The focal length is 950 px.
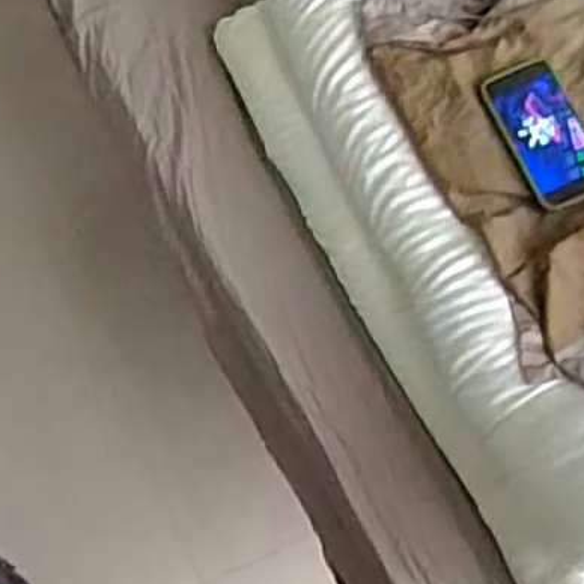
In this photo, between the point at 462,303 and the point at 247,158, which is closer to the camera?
the point at 462,303

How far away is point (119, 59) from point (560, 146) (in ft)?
1.947

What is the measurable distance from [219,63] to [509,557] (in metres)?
0.748

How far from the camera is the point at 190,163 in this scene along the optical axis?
127.6 cm

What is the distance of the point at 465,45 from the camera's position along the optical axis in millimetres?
1072

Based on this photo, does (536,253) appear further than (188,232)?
No

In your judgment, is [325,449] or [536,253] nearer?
[536,253]

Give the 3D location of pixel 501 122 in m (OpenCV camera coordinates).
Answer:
(0.220, -0.175, 1.031)

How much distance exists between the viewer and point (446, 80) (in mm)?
1066

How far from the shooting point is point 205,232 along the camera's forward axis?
1253 millimetres

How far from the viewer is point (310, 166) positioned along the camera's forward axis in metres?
1.132

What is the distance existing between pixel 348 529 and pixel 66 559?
68.2 cm

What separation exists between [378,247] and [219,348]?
28.5 centimetres

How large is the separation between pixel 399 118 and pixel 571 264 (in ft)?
0.833

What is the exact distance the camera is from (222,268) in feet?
4.072

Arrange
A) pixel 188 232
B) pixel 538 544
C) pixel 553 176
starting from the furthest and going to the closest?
pixel 188 232 > pixel 553 176 > pixel 538 544

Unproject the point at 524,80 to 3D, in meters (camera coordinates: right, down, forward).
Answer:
(0.246, -0.221, 1.047)

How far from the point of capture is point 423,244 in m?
1.028

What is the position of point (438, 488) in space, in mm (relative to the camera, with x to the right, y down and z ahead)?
(166, 222, 1060)

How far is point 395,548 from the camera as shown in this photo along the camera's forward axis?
3.412 ft

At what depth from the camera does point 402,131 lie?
107.1 centimetres

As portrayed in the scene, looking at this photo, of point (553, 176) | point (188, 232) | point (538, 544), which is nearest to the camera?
point (538, 544)

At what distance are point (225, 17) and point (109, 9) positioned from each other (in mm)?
188
